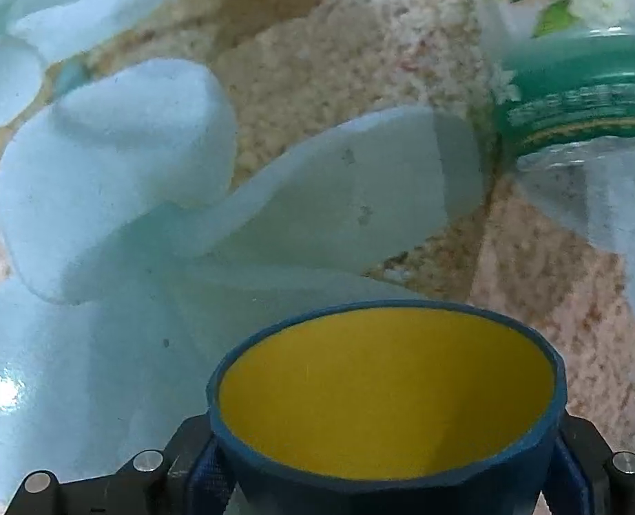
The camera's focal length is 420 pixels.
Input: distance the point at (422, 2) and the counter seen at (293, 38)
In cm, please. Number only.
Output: 5.2
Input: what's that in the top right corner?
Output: It's part of a green plastic-looking package or container with pale printing on it.
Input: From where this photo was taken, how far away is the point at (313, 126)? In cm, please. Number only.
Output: 13.1
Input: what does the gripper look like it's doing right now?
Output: It seems to be holding a cup, maybe to move it or set it down.
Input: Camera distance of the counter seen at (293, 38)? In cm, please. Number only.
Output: 12.8
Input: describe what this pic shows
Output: A gripper holds a blue cup with a yellow inside over a speckled brown stone-like surface partly covered by a pale bluish, see-through sheet, with a green package at the upper right.
